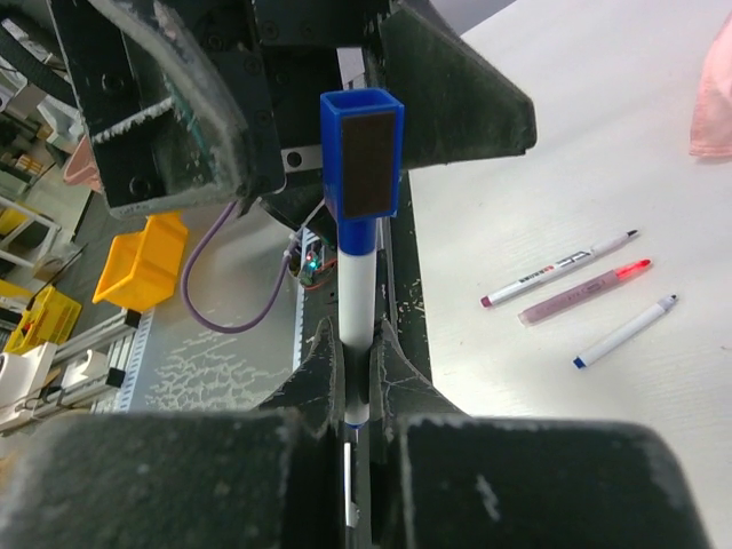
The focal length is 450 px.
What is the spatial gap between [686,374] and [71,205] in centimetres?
503.1

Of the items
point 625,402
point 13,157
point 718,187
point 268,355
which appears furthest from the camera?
point 13,157

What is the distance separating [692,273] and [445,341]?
0.649 ft

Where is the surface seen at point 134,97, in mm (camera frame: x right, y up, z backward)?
(-70, 54, -134)

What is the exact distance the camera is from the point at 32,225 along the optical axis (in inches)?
160.82

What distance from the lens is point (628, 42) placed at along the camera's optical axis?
1.451 feet

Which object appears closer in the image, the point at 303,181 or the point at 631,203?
the point at 303,181

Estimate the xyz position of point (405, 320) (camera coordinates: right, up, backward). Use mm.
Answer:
(41, -46, -461)

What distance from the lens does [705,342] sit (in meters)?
0.297

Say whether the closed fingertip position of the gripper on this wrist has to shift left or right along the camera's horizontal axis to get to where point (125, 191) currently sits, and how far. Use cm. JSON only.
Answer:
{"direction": "left", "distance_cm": 7.0}

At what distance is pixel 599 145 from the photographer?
410mm

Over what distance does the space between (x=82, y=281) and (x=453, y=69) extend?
3895 millimetres

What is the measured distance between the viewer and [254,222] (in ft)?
2.318

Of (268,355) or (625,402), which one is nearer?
(625,402)

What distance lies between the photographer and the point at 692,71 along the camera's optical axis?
0.389 meters

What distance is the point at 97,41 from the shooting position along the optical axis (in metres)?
0.127

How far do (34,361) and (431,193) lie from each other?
83.9 centimetres

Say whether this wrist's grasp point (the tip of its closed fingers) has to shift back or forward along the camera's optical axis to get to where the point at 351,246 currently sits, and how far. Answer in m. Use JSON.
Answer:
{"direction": "back", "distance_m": 0.053}

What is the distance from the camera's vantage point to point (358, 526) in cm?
37.8

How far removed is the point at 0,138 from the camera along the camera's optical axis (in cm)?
467.0

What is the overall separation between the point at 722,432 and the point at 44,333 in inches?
136.73

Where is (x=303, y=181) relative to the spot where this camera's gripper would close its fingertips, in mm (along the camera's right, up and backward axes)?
(-23, 55, -31)

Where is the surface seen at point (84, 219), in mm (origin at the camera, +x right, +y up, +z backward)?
(-2620, 529, -4113)

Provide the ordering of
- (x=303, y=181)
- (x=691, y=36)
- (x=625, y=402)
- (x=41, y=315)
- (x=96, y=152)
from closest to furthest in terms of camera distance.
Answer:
(x=96, y=152) < (x=303, y=181) < (x=625, y=402) < (x=691, y=36) < (x=41, y=315)

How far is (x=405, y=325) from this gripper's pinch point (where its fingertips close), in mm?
313

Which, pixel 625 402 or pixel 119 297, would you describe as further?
pixel 119 297

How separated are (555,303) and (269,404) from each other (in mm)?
329
